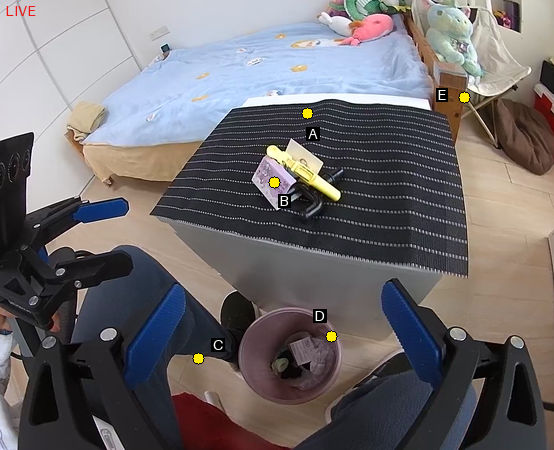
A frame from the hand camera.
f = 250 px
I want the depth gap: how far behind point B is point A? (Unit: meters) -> Taking point B as the reference, point A is farther away by 0.118 m.
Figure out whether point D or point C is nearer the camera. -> The nearer to the camera, of point C and point D, is point D.
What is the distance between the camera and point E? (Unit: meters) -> Along the camera's viewing axis, point E is 0.314 m out.
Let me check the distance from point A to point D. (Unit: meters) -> The distance from point A to point D is 0.435 m.
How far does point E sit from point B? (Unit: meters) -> A string stretched from point B to point E would measure 0.407 m.
